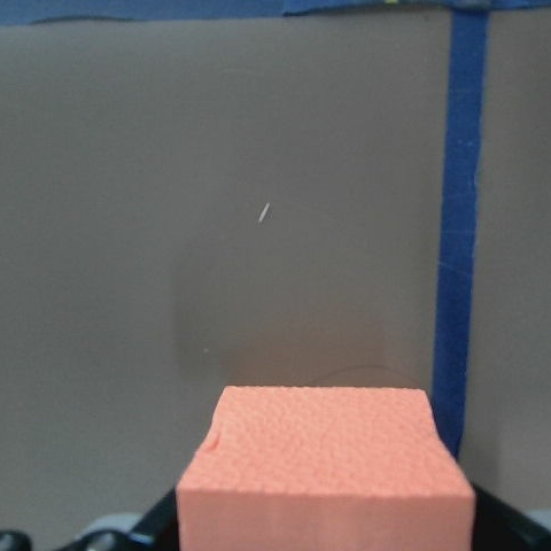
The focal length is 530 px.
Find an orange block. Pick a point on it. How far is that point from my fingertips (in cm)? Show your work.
Where the fingertips would meet: pixel (315, 469), depth ~ 16.0 cm
Orange block: pixel (297, 470), depth ~ 11.1 cm
Ahead = object depth - fingertip depth = 11.1 - 16.0 = -4.9 cm
Right of the fingertips ~ -0.7 cm
Down from the fingertips ~ -1.8 cm
Total distance = sqrt(ahead**2 + right**2 + down**2) = sqrt((-4.9)**2 + (-0.7)**2 + (-1.8)**2) = 5.3 cm
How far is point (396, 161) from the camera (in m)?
0.15
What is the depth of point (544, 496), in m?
0.16
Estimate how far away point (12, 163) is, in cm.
15.8
